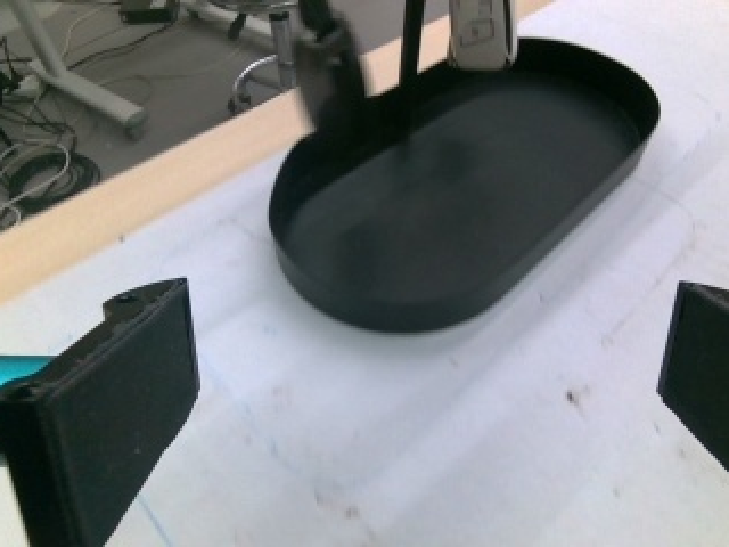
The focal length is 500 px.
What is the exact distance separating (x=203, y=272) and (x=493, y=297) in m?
0.163

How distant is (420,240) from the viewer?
0.298m

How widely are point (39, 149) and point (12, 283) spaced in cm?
127.6

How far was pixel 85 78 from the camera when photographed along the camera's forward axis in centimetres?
160.1

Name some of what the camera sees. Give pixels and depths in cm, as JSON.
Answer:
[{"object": "tray", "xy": [443, 217], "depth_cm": 30.9}]

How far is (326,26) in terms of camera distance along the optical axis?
26.8 cm

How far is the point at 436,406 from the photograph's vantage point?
23.4 centimetres

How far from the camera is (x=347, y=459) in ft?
0.721

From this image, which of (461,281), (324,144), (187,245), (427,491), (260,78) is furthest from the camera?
(260,78)

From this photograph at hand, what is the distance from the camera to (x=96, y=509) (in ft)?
0.212

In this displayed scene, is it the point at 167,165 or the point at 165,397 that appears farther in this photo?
the point at 167,165

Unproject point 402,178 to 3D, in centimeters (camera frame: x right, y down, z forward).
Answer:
(2.5, -6.3, 33.2)

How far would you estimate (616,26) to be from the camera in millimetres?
466

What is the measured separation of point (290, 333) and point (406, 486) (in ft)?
0.316

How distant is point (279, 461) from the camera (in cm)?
22.0

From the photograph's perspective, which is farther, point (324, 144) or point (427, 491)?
point (324, 144)

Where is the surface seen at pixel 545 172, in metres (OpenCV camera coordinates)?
(0.124, -0.069, 0.333)

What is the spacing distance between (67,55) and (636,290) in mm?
1975
